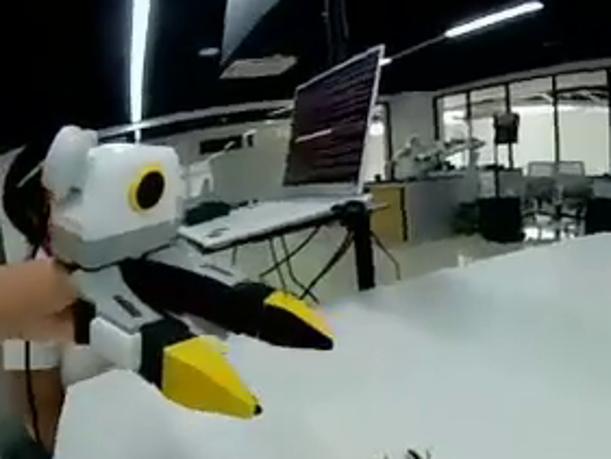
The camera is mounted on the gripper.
camera-to-spot at pixel (170, 14) distance = 3.82 meters.
camera-to-spot at pixel (494, 407) distance = 0.32 meters.
camera-to-spot at pixel (462, 164) distance = 5.62 meters.
camera-to-spot at pixel (68, 325) distance = 0.26 meters.
camera-to-spot at pixel (120, 103) distance = 5.45 meters.
